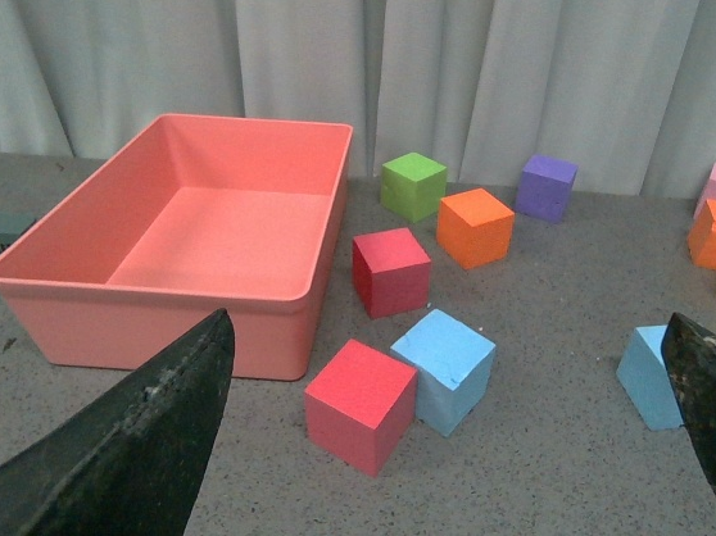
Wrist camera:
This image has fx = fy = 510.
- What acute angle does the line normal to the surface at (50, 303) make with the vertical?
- Approx. 84 degrees
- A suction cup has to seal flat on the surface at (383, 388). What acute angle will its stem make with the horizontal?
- Approx. 89 degrees
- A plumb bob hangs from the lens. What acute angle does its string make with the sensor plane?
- Approx. 38 degrees
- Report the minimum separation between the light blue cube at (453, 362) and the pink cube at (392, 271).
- Approx. 66 millimeters
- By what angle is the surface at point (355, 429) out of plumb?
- Approx. 0 degrees
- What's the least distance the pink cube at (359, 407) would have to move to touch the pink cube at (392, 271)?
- Approx. 90 millimeters
